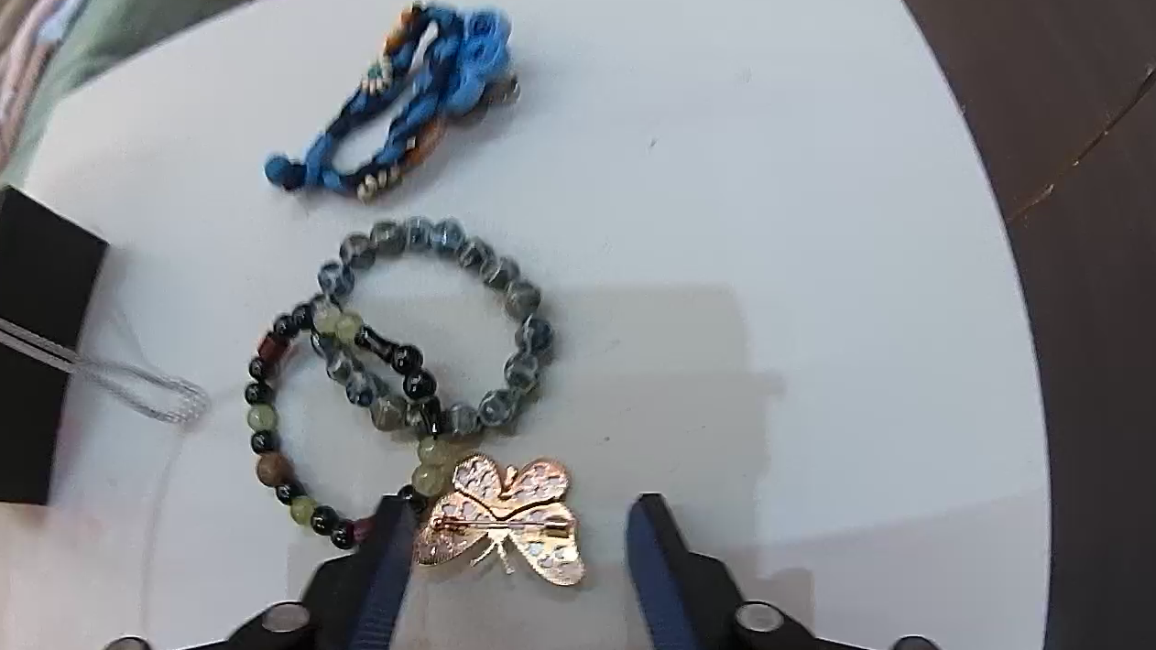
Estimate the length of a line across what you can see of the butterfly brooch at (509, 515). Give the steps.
True size ≈ 3.5 cm
Edge pixels: (435, 504), (577, 526)
Size in pixels = √((577 − 435)² + (526 − 504)²) = 144 px
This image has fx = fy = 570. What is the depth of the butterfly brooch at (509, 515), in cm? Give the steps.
Distance from the camera = focal length × true size / size in pixels = 570 × 3.5 / 144 = 13.9 cm
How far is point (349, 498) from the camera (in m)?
0.144
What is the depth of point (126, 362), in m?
0.174
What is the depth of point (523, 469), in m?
0.134
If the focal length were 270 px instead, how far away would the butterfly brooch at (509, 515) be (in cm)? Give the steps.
Distance from the camera = focal length × true size / size in pixels = 270 × 3.5 / 144 = 6.6 cm
